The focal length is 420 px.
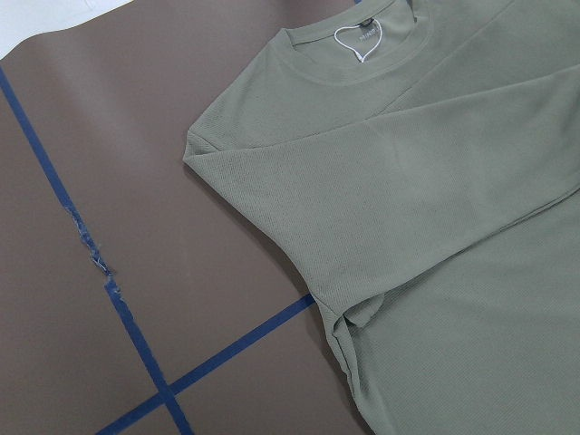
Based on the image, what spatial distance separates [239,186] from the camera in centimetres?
41.8

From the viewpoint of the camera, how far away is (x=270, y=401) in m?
0.360

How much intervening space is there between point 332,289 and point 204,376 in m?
0.135

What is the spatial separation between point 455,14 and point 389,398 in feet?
1.446

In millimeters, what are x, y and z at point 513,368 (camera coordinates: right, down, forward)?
(199, 133, 376)

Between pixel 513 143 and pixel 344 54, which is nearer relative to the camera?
pixel 513 143

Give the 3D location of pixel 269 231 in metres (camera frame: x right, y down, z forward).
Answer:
(-0.020, 0.011, 0.405)

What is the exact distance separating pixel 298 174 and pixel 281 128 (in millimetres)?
56

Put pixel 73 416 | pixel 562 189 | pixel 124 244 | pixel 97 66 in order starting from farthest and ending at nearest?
pixel 97 66 > pixel 562 189 > pixel 124 244 > pixel 73 416

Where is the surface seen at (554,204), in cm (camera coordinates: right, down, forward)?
(26.7, -1.6, 42.6)

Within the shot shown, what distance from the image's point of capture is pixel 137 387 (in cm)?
35.9

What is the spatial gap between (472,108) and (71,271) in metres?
0.442

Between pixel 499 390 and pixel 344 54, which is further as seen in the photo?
pixel 344 54

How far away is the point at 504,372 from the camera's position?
1.230ft

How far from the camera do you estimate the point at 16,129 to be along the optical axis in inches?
17.06

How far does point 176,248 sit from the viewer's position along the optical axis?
1.312 feet

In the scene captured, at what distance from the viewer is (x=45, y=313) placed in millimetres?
376

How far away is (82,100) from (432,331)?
1.388 feet

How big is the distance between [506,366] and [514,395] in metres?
0.025

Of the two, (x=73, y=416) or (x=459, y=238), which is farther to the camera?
(x=459, y=238)

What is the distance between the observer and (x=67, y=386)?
35.7 centimetres

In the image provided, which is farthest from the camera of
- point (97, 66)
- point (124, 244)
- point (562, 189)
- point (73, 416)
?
point (97, 66)

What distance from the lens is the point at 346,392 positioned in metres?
0.365
